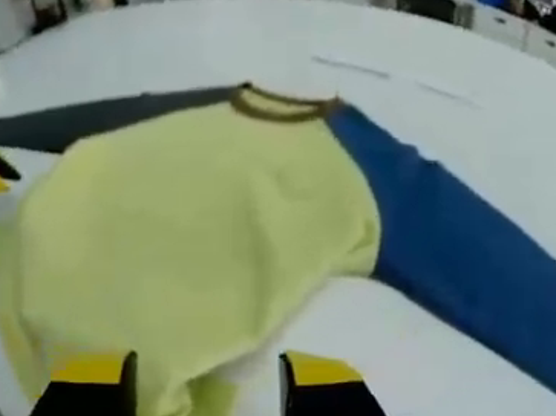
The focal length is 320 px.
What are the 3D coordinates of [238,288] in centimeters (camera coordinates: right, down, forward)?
(-2.3, 4.8, 19.0)

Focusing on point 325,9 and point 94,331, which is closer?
point 94,331

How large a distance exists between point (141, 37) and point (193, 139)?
58.4 centimetres

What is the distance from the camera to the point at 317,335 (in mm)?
179

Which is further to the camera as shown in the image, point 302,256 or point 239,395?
point 302,256

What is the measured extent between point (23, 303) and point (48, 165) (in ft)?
0.673

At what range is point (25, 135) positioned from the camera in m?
0.367

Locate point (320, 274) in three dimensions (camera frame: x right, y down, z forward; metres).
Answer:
(0.027, 0.040, 0.197)

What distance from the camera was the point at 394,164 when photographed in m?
0.285

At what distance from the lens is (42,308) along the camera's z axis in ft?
0.531

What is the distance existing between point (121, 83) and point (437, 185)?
480mm

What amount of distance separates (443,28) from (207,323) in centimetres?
95.0

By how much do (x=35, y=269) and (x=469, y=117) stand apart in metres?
0.495

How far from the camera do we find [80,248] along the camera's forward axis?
0.211 m

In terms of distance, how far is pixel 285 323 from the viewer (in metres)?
0.185

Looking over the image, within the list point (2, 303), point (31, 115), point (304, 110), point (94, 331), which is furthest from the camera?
point (31, 115)

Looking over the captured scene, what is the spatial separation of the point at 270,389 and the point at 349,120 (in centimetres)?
27.2

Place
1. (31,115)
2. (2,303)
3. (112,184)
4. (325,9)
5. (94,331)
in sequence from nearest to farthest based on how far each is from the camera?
1. (94,331)
2. (2,303)
3. (112,184)
4. (31,115)
5. (325,9)

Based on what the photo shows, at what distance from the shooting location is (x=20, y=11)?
369.0cm

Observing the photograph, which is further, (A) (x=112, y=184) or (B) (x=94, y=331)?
(A) (x=112, y=184)

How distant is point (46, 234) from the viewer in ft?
0.693

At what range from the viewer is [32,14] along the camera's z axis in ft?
12.855

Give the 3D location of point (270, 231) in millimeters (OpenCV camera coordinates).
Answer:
(-5, 16, 221)
